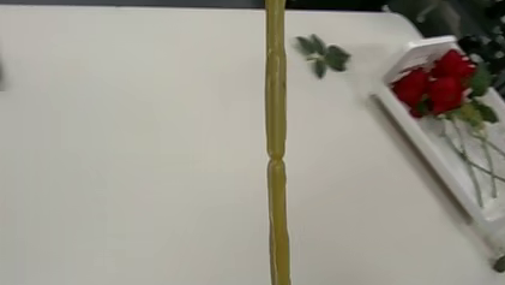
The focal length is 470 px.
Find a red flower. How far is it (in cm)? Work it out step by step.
Position in the image: (443, 94)
Edge pixels: (441, 76), (451, 110)
Span in pixels = sqrt((451 - 441)^2 + (110 - 76)^2) = 35 px
True span ≈ 6.8 cm
Depth = focal length * true span / span in pixels = 470 * 6.8 / 35 = 91.3 cm
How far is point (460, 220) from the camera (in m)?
0.849
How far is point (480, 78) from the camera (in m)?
0.963
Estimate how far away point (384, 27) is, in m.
1.182
